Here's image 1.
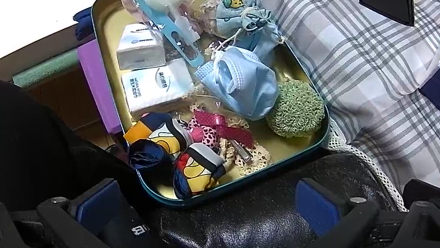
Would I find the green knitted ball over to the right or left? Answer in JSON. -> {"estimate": "right"}
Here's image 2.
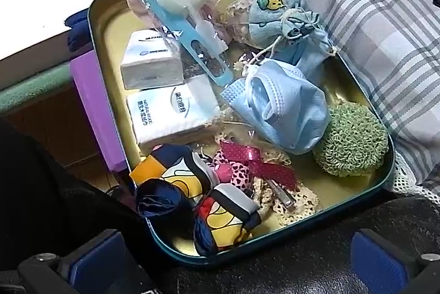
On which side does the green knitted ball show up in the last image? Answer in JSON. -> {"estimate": "right"}
